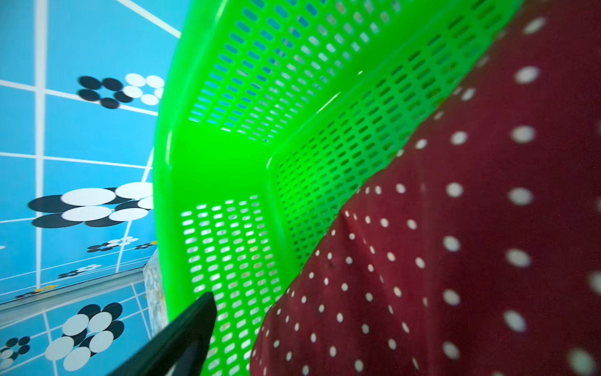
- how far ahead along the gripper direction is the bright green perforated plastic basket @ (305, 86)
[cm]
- around 13.2 cm
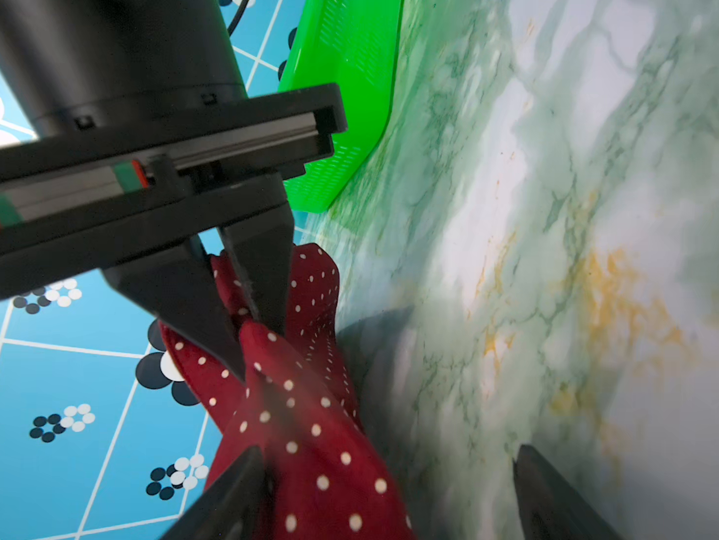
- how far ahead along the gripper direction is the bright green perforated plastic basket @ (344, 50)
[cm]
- around 28.1 cm
